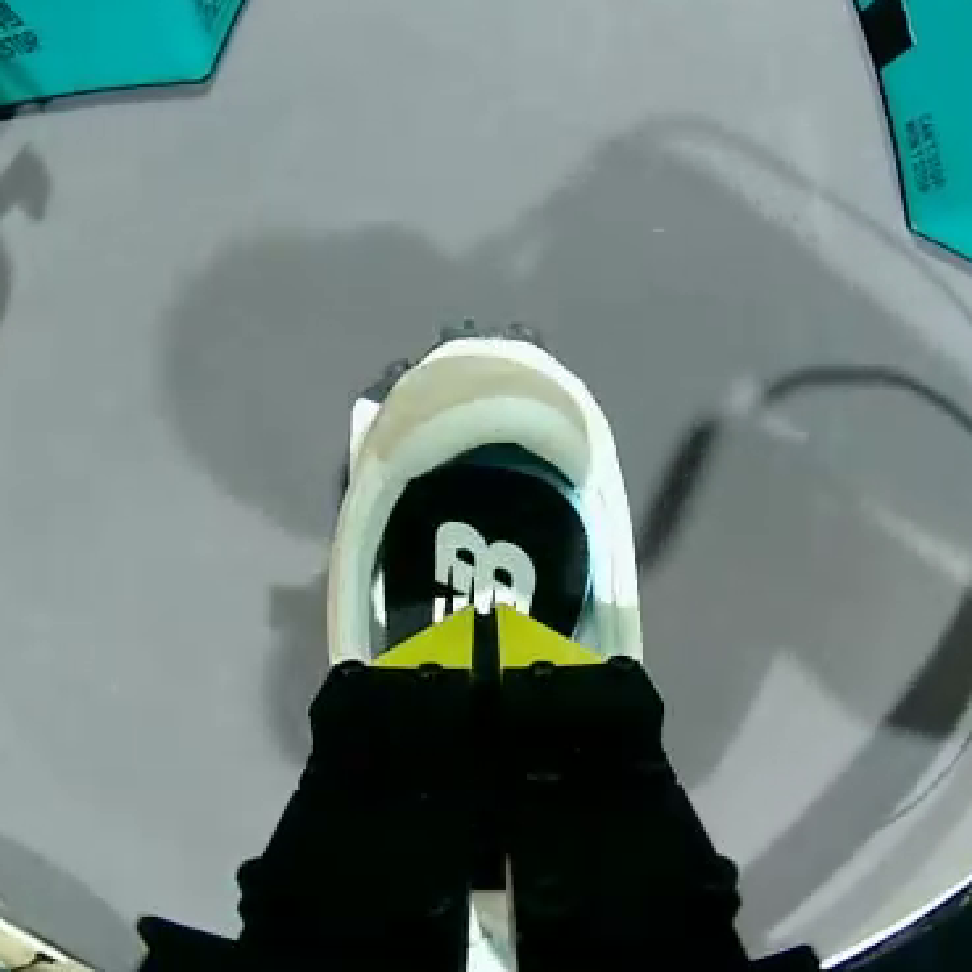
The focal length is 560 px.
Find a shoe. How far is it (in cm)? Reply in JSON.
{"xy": [483, 504], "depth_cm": 13.4}
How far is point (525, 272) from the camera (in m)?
0.23
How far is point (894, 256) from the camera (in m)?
0.25
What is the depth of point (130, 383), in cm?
20.9
